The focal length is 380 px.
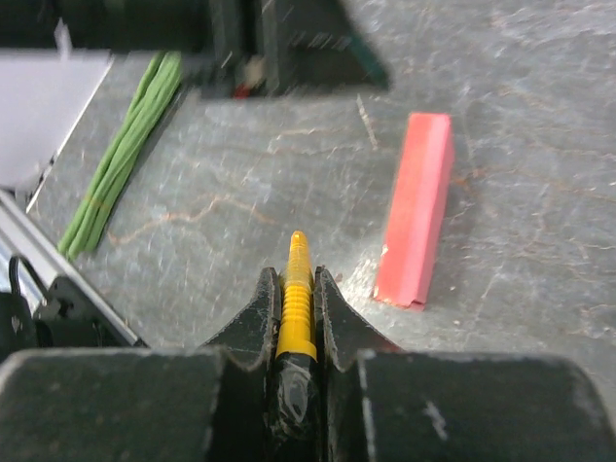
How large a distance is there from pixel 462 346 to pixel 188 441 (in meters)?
0.29

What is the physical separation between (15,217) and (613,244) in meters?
0.68

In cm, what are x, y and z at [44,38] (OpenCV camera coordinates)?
(-10.0, -7.3, 14.3)

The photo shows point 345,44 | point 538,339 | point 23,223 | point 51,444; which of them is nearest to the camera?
point 51,444

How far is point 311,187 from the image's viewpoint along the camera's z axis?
14.26 inches

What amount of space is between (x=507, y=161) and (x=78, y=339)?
0.43 metres

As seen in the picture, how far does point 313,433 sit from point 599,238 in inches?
11.19

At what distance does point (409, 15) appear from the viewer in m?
0.36

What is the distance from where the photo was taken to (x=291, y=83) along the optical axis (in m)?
0.16

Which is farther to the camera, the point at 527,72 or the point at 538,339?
the point at 527,72

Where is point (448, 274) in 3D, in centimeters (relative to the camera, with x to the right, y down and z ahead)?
(11.1, 3.5, 30.2)

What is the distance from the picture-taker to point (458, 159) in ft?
1.04

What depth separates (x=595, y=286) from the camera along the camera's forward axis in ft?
0.87

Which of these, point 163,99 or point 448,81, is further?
point 163,99

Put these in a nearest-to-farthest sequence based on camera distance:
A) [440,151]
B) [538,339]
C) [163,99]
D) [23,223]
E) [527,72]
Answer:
[440,151] → [538,339] → [527,72] → [163,99] → [23,223]

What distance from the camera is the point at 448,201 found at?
0.31m

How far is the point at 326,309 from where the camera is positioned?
0.348 feet

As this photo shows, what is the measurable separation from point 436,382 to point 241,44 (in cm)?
16.1

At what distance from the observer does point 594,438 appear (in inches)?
1.20

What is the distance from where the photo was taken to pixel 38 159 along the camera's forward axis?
1.869ft

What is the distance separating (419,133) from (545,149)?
12.0cm

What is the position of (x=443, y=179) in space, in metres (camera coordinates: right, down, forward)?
(0.093, -0.036, 0.263)
